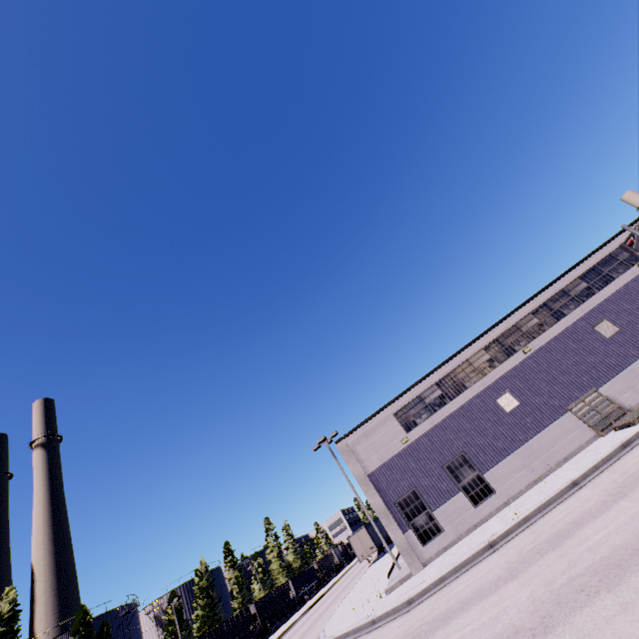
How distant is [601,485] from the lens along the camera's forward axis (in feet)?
37.1

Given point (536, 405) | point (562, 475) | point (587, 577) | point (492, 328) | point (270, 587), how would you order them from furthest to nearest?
point (270, 587)
point (492, 328)
point (536, 405)
point (562, 475)
point (587, 577)

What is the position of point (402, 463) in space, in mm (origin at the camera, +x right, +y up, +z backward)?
(5043, -8728, -19328)

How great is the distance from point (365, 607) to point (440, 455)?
929 centimetres

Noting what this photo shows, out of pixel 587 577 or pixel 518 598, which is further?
pixel 518 598

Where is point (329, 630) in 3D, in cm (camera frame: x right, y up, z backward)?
(62, -1836, -1886)

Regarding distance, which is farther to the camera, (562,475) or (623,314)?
(623,314)

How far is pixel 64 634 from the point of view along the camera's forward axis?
39.8 metres

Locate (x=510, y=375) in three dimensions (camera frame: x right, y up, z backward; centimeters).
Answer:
(1171, -345, -1956)

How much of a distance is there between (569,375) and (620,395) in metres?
2.38

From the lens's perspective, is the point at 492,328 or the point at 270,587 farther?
the point at 270,587

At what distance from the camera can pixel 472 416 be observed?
63.1 feet

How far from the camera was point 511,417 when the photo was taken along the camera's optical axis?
61.0 ft

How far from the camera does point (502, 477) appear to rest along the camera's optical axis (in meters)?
17.5

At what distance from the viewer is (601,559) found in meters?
7.10

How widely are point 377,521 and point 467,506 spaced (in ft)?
115

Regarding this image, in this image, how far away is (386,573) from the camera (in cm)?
2348

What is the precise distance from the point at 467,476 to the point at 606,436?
706cm

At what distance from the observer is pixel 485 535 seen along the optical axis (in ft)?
47.3

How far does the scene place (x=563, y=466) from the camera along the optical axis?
1652 centimetres

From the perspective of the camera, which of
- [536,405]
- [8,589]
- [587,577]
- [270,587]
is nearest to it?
[587,577]

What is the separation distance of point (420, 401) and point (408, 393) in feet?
2.87

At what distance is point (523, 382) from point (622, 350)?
5.56m
